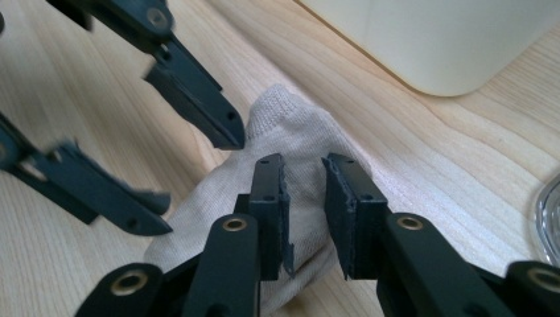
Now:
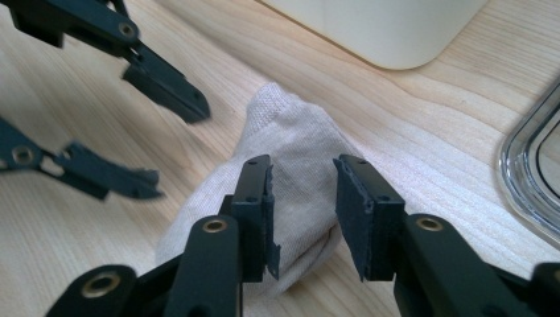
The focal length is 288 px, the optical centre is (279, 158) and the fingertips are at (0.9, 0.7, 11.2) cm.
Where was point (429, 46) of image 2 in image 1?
[472, 77]
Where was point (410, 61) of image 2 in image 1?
[449, 88]
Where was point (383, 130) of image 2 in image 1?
[411, 157]
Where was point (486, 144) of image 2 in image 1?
[521, 190]
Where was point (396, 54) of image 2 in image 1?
[436, 80]
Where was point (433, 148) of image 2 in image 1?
[463, 185]
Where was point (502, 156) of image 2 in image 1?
[538, 205]
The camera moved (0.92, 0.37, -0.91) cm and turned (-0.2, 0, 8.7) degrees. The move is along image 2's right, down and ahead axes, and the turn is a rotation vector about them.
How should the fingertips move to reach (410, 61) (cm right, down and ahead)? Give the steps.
Match in image 1: (449, 88)
Lens distortion: small
With the camera's turn undone = (449, 88) rotated by (0.2, 0, -8.7) degrees = (437, 62)
Parallax in x = 437 - 410 = 27 px
Pixels from centre = 437 - 279 = 158 px
Depth = (focal length * move right - pixels from centre * move ahead) / parallax = (288 * 0.92 - 158 * (-0.91)) / 27 = (264.96 - (-143.78)) / 27 = 408.74 / 27 = 15.1 cm
Right of the camera = (x - centre x) * depth / focal length = (410 - 279) * 15.1 / 288 = 6.9 cm
Down from the camera = (y - centre y) * depth / focal length = (61 - 158) * 15.1 / 288 = -5.1 cm
Offset = (right, down, depth) - fingertips = (6.9, -5.1, 15.1) - (0.9, 0.7, 11.2) = (6.0, -5.8, 3.9) cm
Between the fingers? no
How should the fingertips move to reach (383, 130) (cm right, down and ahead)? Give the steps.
Match in image 1: (411, 157)
Lens distortion: small
With the camera's turn undone = (411, 157) rotated by (0.2, 0, -8.7) degrees = (409, 136)
Parallax in x = 409 - 383 = 26 px
Pixels from centre = 409 - 279 = 130 px
Depth = (focal length * move right - pixels from centre * move ahead) / parallax = (288 * 0.92 - 130 * (-0.91)) / 26 = (264.96 - (-118.3)) / 26 = 383.26 / 26 = 14.7 cm
Right of the camera = (x - centre x) * depth / focal length = (383 - 279) * 14.7 / 288 = 5.3 cm
Down from the camera = (y - centre y) * depth / focal length = (130 - 158) * 14.7 / 288 = -1.4 cm
Offset = (right, down, depth) - fingertips = (5.3, -1.4, 14.7) - (0.9, 0.7, 11.2) = (4.4, -2.1, 3.5) cm
Between the fingers? no
